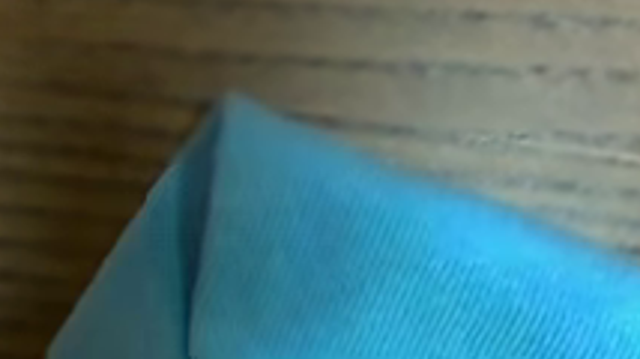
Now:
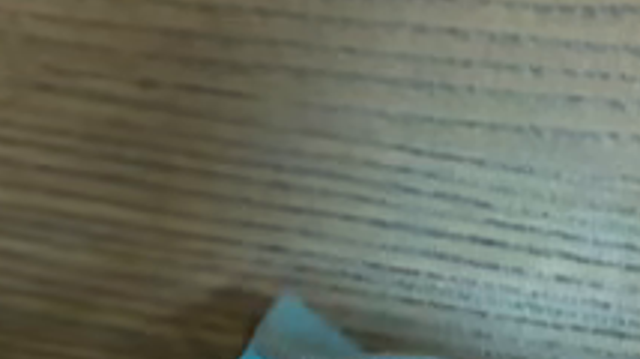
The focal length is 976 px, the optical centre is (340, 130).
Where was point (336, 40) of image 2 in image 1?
out of view
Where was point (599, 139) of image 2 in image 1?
[517, 76]
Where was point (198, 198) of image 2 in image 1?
out of view
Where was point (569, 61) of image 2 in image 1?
out of view
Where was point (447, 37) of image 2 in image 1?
out of view
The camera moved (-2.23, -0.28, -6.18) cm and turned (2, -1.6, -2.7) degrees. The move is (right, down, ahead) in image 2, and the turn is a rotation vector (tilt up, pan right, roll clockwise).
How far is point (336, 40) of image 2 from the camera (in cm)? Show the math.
In image 1: out of view, so can't triangulate
Depth ≈ 17.0 cm
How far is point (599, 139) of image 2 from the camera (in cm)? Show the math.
In image 1: (517, 76)
Lens distortion: small
Without the rotation = (517, 76) rotated by (-2, 1.6, 2.7) degrees = (547, 119)
Parallax in x = 547 - 599 = -52 px
Pixels from centre = 547 - 340 = 207 px
Depth = (focal length · move right - pixels from centre · move ahead) / parallax = (976 · (-2.23) - 207 · (-6.18)) / (-52) = (-2176.48 - (-1279.26)) / (-52) = -897.22 / (-52) = 17.3 cm
